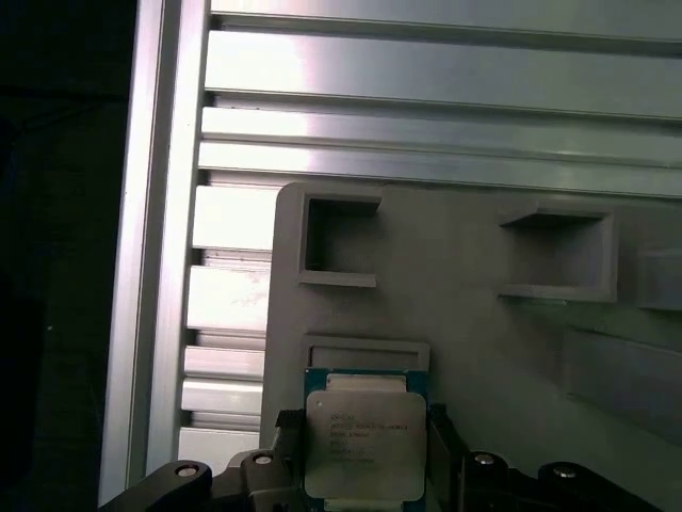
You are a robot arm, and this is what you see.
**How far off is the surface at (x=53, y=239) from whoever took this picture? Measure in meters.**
1.05 meters

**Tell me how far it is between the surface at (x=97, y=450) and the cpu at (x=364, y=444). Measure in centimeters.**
114 centimeters

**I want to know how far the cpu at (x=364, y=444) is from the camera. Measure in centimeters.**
15 centimeters

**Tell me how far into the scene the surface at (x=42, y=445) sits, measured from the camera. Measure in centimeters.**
103 centimeters

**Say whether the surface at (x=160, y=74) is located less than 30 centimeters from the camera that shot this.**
yes

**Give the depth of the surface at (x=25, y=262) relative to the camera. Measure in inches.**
41 inches

